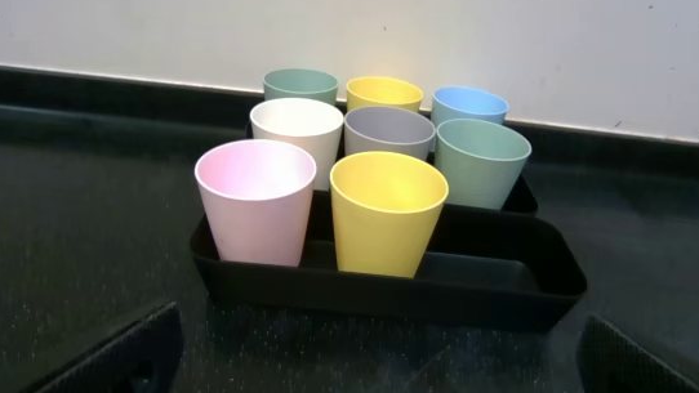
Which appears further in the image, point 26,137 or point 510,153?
point 26,137

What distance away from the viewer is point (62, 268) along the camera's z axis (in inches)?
11.73

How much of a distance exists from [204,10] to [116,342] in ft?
1.438

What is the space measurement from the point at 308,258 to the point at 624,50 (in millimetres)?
394

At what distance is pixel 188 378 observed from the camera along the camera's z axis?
9.26 inches

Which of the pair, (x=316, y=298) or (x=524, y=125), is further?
(x=524, y=125)

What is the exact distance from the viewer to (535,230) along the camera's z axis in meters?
0.318

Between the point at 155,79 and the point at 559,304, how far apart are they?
46.7cm

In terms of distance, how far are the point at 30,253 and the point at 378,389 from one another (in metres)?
0.269

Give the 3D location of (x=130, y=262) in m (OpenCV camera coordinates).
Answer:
(-0.160, 0.048, 0.308)

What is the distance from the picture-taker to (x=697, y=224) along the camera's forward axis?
0.416m

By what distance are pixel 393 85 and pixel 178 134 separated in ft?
0.808

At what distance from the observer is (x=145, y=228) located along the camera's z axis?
1.120ft

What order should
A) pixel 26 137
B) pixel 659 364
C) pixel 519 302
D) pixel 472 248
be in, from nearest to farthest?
pixel 659 364
pixel 519 302
pixel 472 248
pixel 26 137

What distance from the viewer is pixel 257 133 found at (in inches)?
12.93

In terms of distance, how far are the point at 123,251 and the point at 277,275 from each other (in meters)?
0.138

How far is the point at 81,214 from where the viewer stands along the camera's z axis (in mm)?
349

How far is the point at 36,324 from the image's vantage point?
0.845 feet

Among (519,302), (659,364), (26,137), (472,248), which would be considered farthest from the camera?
(26,137)

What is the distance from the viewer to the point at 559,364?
26.4cm

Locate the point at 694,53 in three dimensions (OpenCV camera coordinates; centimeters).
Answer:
(36.2, -15.0, 42.9)

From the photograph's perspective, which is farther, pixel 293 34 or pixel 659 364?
pixel 293 34

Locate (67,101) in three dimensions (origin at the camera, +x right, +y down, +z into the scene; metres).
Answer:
(-0.325, -0.110, 0.488)
